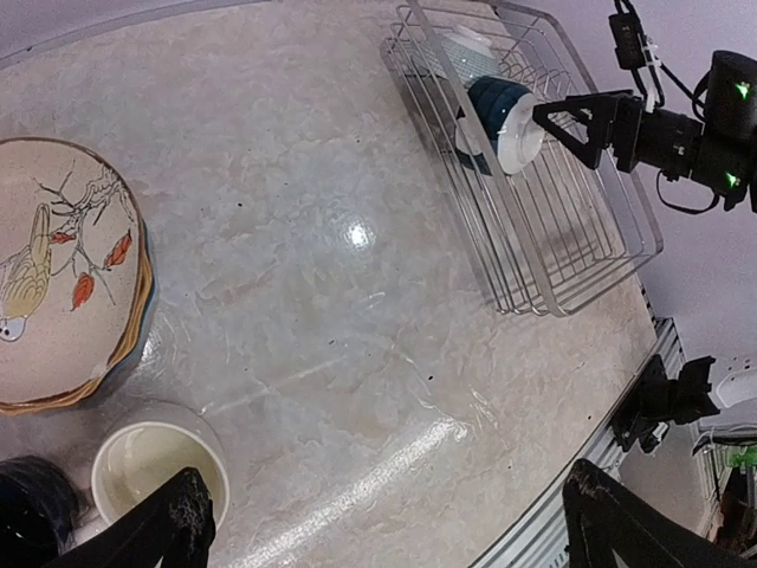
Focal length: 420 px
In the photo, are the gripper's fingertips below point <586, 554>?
no
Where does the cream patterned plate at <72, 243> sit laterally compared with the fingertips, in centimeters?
left 22.4 cm
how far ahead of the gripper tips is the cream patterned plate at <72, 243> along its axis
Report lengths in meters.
0.174 m
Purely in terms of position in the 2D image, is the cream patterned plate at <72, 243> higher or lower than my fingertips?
higher
